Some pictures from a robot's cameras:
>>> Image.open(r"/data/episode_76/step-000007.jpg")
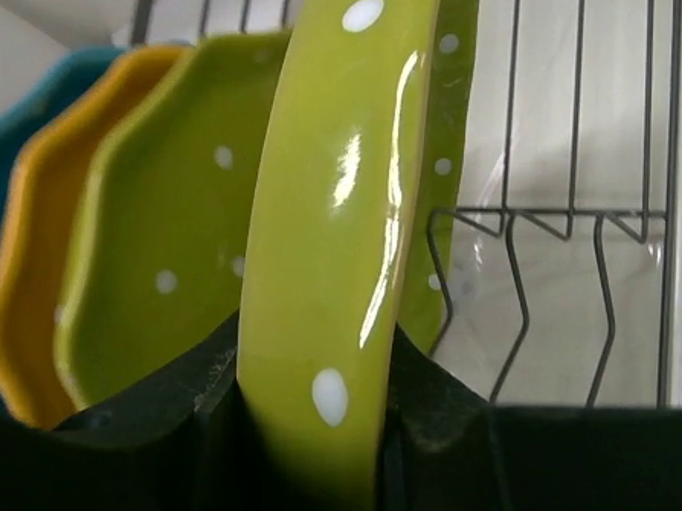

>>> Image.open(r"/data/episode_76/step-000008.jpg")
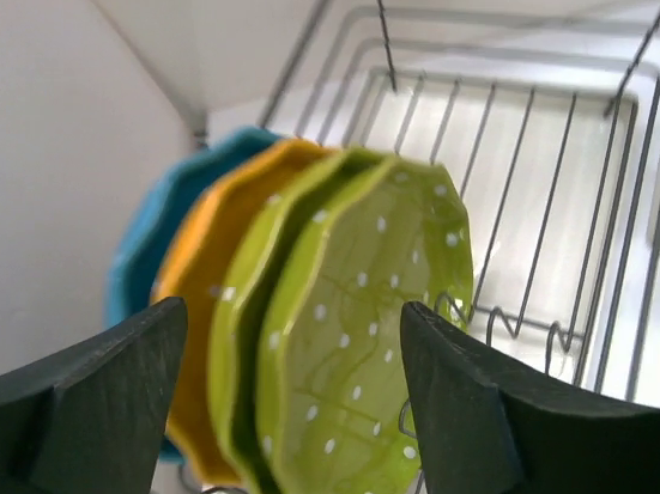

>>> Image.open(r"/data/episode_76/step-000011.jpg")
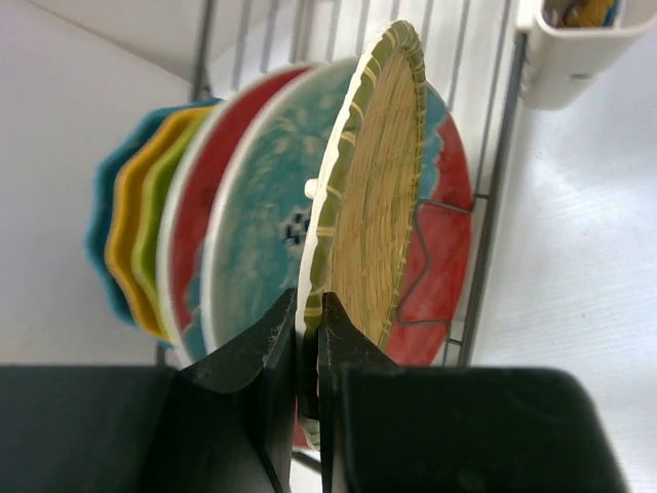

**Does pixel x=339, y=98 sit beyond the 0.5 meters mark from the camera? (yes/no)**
No.

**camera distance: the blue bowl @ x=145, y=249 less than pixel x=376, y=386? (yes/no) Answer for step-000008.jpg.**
Yes.

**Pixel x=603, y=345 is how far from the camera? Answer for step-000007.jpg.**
0.271 meters.

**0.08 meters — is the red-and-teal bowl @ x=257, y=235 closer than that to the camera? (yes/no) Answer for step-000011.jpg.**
No.

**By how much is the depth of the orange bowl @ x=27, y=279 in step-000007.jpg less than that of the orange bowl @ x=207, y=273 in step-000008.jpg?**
0.029 meters.

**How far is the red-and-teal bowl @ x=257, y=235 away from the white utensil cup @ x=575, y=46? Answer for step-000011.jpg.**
0.156 meters.

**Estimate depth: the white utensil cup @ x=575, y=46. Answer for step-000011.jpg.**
0.165 meters.

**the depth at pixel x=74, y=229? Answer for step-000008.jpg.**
0.309 meters.

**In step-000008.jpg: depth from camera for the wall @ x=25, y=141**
0.281 meters.

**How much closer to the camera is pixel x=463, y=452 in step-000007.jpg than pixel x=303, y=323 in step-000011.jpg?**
0.072 meters.

